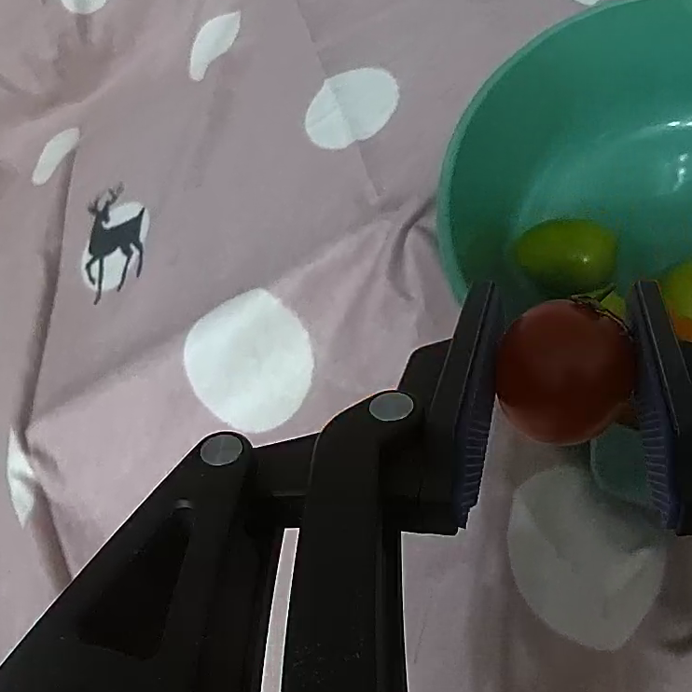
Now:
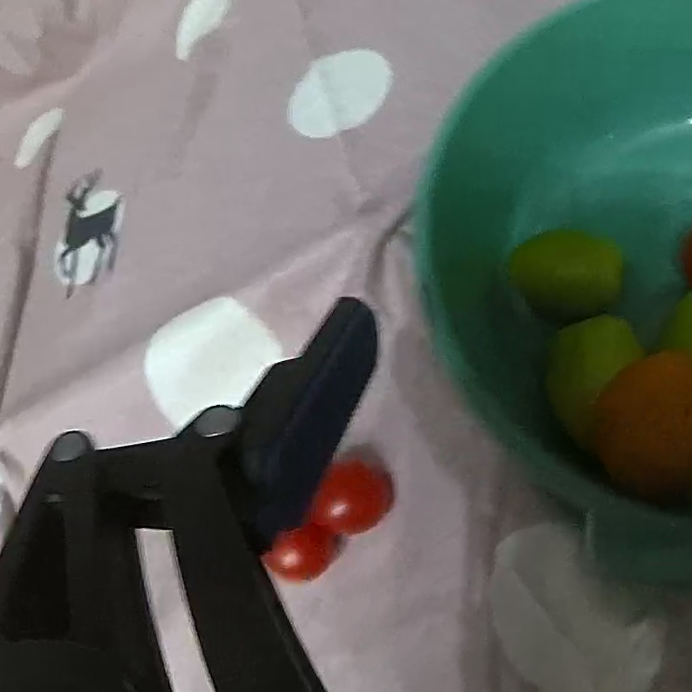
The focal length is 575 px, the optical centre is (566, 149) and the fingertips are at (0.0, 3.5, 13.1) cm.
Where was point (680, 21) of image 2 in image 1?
[660, 33]
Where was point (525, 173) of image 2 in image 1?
[529, 170]
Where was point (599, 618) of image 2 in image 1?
[604, 550]
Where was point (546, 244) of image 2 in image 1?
[548, 232]
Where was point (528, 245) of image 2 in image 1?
[532, 233]
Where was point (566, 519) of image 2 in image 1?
[573, 463]
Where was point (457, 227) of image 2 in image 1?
[471, 219]
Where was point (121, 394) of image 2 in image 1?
[158, 383]
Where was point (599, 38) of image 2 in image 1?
[589, 51]
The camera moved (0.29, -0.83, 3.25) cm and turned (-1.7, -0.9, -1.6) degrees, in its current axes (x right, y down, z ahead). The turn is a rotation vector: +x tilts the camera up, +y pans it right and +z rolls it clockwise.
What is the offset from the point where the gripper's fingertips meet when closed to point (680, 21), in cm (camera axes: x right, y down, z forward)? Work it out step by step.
In image 1: (660, 33)
Lens distortion: small
Corrected for the turn = (660, 33) rotated by (1.7, 0.9, 1.6) degrees = (673, 18)
Disparity in x = 673 - 680 = -7 px, too small to triangulate
Depth ≈ 23.3 cm
Right of the camera ≈ 4.8 cm
Down from the camera ≈ -5.3 cm
Offset = (right, down, depth) - fingertips = (4.8, -5.3, 23.3) - (0.0, 3.5, 13.1) = (4.8, -8.8, 10.2) cm
Is that point where the fingertips would close? no
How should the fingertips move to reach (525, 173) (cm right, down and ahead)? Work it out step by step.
In image 1: (529, 170)
Lens distortion: small
Corrected for the turn = (529, 170) rotated by (1.7, 0.9, 1.6) degrees = (538, 152)
Disparity in y = 152 - 173 = -21 px
Pixels from centre = 152 - 149 = 3 px
Depth = (focal length * move down - pixels from centre * move ahead) / disparity = (575 * (-0.83) - 3 * 3.25) / (-21) = (-477.25 - 9.75) / (-21) = -487 / (-21) = 23.2 cm
Right of the camera = (x - centre x) * depth / focal length = (525 - 566) * 23.2 / 575 = -1.7 cm
Down from the camera = (y - centre y) * depth / focal length = (173 - 149) * 23.2 / 575 = 1.0 cm
Offset = (right, down, depth) - fingertips = (-1.7, 1.0, 23.2) - (0.0, 3.5, 13.1) = (-1.7, -2.5, 10.1) cm
Is that point where the fingertips would close? no
